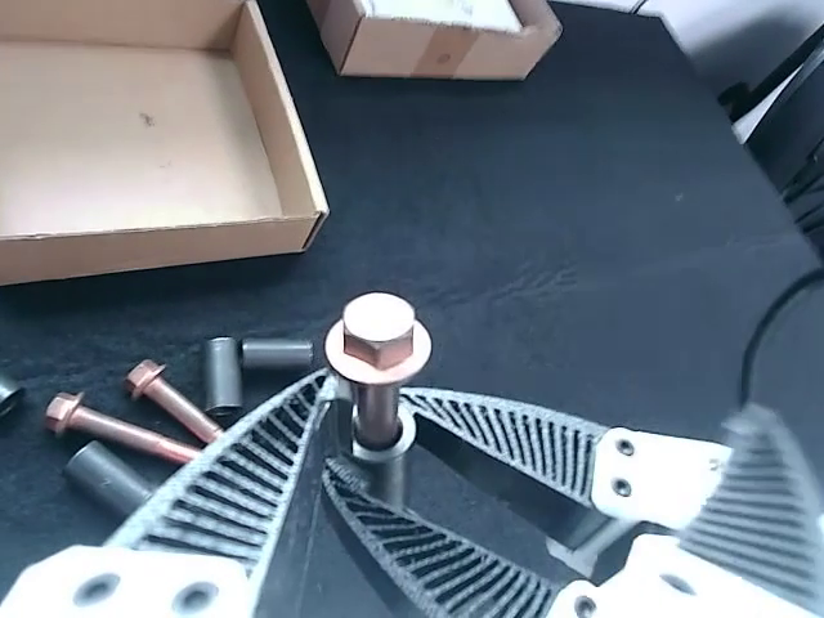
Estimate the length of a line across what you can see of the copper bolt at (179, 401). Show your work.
Physical size: about 4.4 cm
Endpoints: (130, 371), (218, 425)
Apparent size = sqrt((218 - 130)^2 + (425 - 371)^2) = 103 px
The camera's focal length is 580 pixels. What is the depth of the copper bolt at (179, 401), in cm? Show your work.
Depth = focal length * physical size / apparent size = 580 * 4.4 / 103 = 24.8 cm
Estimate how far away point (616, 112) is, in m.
0.550
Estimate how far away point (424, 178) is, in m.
0.404
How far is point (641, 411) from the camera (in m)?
0.394
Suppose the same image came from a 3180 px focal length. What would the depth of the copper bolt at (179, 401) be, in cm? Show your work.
Depth = focal length * physical size / apparent size = 3180 * 4.4 / 103 = 135.8 cm
